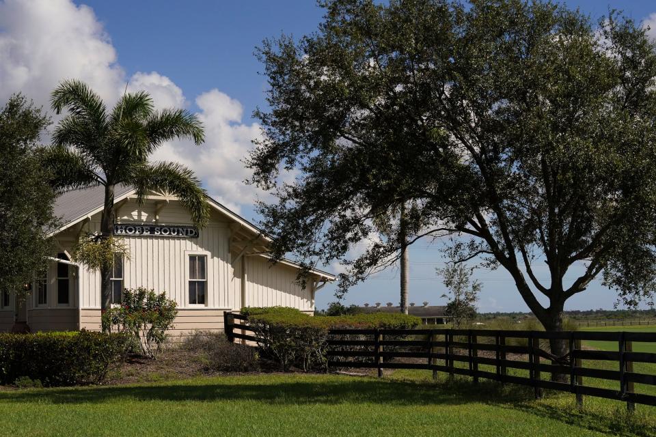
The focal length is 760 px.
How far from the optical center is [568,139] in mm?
13625

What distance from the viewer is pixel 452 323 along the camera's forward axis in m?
39.3

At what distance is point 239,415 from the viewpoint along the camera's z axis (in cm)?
1294

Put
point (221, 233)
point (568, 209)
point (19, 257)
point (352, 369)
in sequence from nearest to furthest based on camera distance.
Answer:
point (568, 209) → point (19, 257) → point (352, 369) → point (221, 233)

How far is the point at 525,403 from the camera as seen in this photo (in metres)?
14.5

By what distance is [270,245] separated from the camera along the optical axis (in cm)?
1748

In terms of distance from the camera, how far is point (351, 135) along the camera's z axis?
16359 mm

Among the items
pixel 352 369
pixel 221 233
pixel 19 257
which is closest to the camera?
pixel 19 257

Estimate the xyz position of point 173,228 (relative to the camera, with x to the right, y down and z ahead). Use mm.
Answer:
(-5414, 347, 26594)

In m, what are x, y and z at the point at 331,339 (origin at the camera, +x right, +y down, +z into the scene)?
(0.09, 3.63, 22.78)

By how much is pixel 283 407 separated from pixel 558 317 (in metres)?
6.38

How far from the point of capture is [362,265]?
17.1 meters

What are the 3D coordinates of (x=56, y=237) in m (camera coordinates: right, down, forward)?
(-8.72, 0.63, 24.41)

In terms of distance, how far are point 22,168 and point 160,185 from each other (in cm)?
493

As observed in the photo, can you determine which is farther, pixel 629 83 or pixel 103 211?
pixel 103 211

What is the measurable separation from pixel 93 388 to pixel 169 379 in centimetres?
242

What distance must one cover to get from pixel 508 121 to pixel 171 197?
1415 cm

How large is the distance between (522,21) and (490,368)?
14015 mm

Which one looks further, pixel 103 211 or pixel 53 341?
pixel 103 211

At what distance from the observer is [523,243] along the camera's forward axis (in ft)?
53.0

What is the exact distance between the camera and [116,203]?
24.9 metres

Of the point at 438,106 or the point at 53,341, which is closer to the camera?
the point at 438,106

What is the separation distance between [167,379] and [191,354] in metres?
3.35
